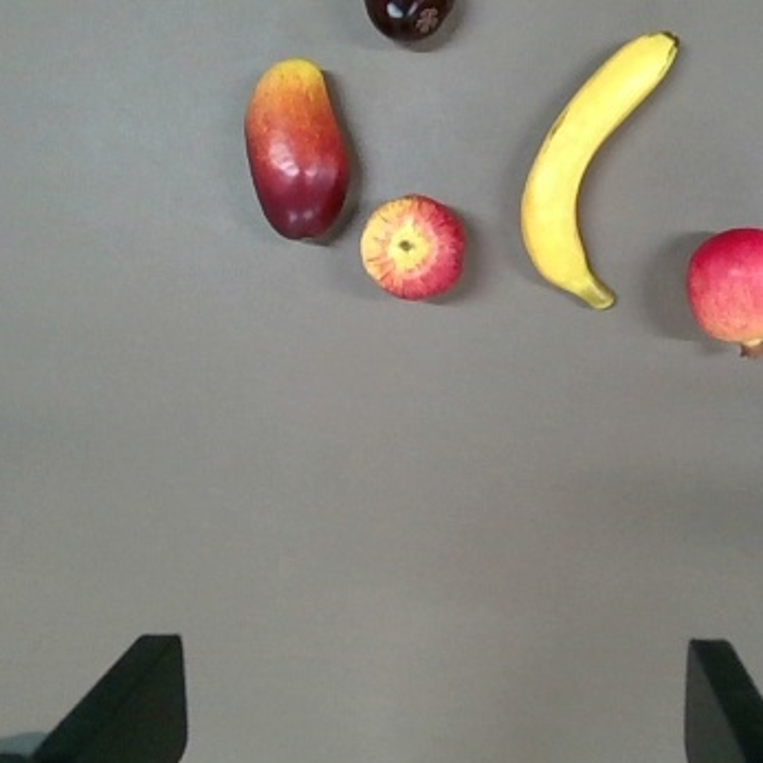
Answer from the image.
Operator: If y increases upward from the bottom of the image, is the y of the banana minus the y of the red fruit at (742, 273) negative or positive?
Robot: Positive
Operator: If the picture were gradually cropped from its right side, which of the red fruit at (742, 273) or the apple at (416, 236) would survive longer?
Robot: The apple
Operator: After rotating the image a quarter turn to the left, would the banana sit below or above the apple?
Robot: Above
Operator: Which image half, right or left, should the arm drop a lid in so it shares a side with the banana?
Robot: Right
Operator: A horizontal line sweeps up the photo from the bottom edge. Which of the apple or the banana does it touch first?
Robot: The apple
Operator: To turn away from the red fruit at (742, 273), should the wrist camera pan left or right?
Robot: Left
